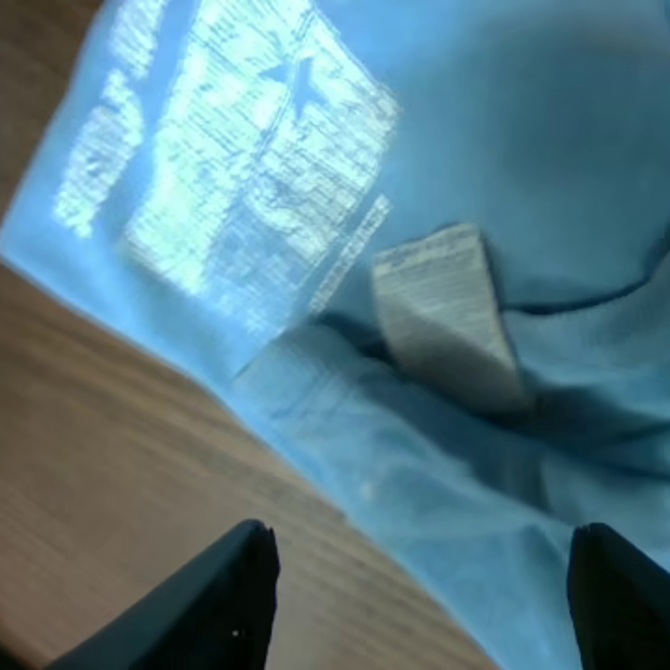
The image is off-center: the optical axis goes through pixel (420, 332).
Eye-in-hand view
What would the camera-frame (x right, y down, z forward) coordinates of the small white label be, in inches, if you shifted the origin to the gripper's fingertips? (0.1, -2.0, 3.1)
